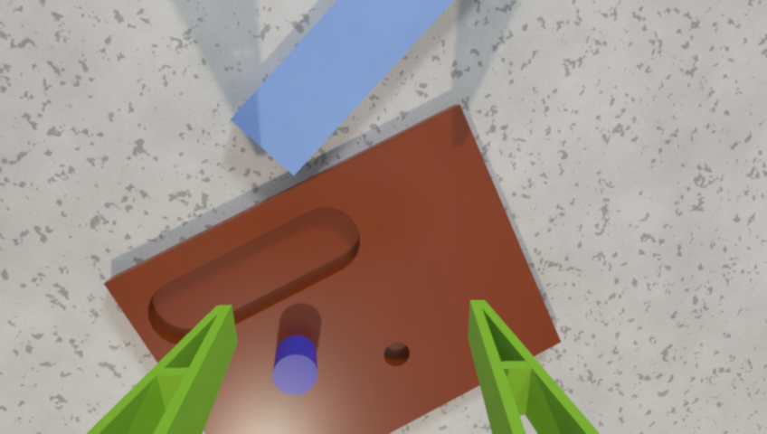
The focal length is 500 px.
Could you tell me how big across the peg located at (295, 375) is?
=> About 1.7 centimeters.
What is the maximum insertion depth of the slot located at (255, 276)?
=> About 0.6 centimeters.
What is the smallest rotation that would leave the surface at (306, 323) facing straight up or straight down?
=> About 0 deg.
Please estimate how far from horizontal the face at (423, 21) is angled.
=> About 0 deg.
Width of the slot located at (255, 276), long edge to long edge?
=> About 2.8 centimeters.
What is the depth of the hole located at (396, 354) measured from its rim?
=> About 0.6 centimeters.
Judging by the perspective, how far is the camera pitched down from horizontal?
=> About 75 deg.
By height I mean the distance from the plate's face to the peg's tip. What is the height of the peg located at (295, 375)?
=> About 1.7 centimeters.
